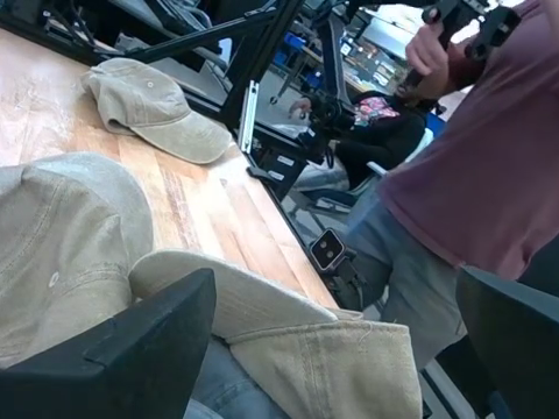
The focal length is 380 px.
how far away is the maroon shirt at (526, 151) from the camera in this shot
(in mm) Tell me briefly.
=> Depth: 566 mm.
Looking at this photo, is the tan caps at (26, 251) or the spot at pixel (546, 374) farther from where the picture was taken? Answer in a sentence.
=> The tan caps at (26, 251) are further.
Which lies at the greater depth: the spot at pixel (160, 48) or the spot at pixel (64, 130)? Answer in a sentence.
=> The spot at pixel (160, 48) is further.
The spot at pixel (83, 191) — depth? (in mm) Answer in a sentence.
=> It's roughly 253 mm from the lens.
Farther one, the spot at pixel (542, 373) or the spot at pixel (455, 193)? Answer in a sentence.
=> The spot at pixel (455, 193) is further.
